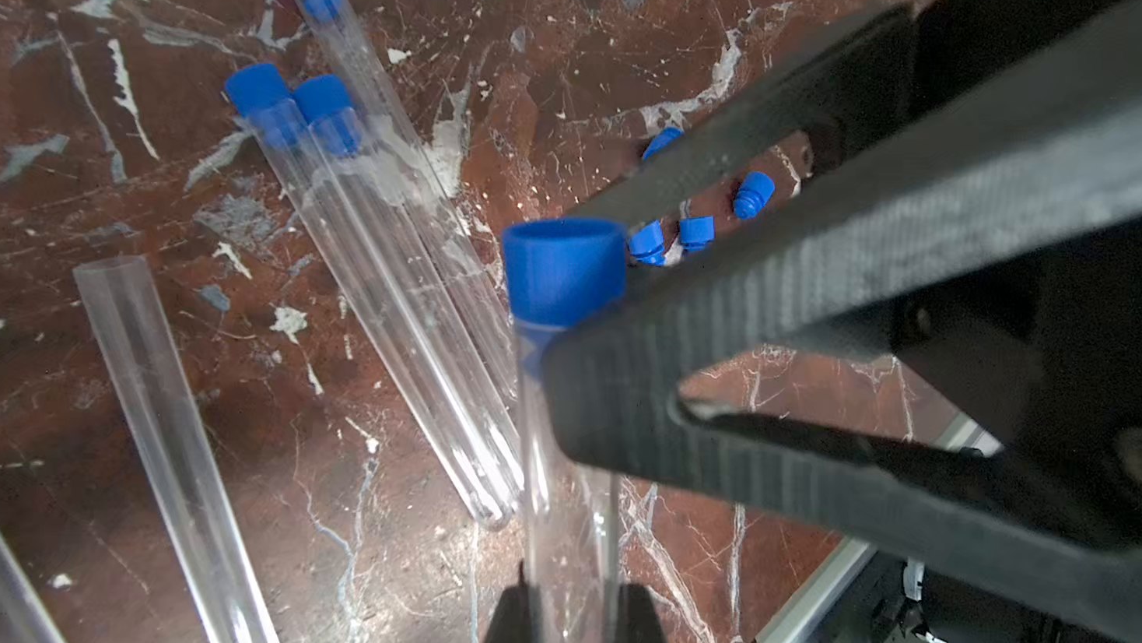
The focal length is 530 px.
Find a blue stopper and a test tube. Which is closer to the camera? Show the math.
Blue stopper: at (567, 255), depth ≈ 6.1 cm
Test tube: at (116, 285), depth ≈ 14.4 cm
Depths: 6.1 < 14.4
Closer to the camera: blue stopper
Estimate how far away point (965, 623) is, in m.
0.294
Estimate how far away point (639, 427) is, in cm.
6.2
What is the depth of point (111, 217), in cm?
14.5
